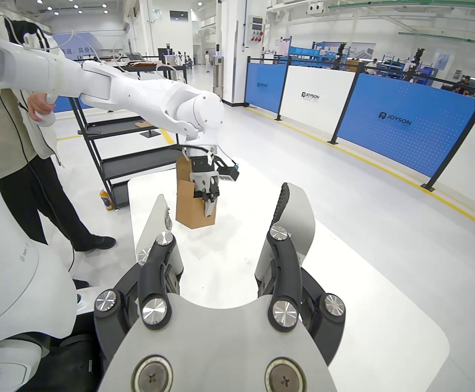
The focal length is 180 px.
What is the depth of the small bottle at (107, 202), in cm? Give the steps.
True size ≈ 18.4 cm
Edge pixels: (102, 190), (111, 210)
Apparent size = √((111 − 102)² + (210 − 190)²) = 22 px
Distance from the camera = focal length × true size / apparent size = 180 × 18.4 / 22 = 150.5 cm
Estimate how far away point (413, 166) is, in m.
2.016
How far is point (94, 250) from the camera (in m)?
1.234
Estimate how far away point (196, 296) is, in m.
0.424
